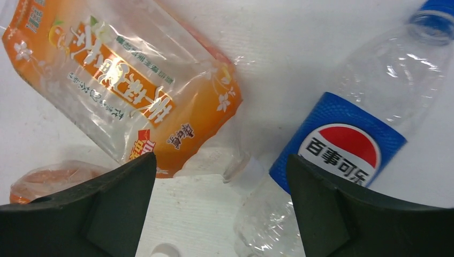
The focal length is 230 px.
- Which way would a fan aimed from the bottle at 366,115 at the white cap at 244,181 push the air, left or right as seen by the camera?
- Left
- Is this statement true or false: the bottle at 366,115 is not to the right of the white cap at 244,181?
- False
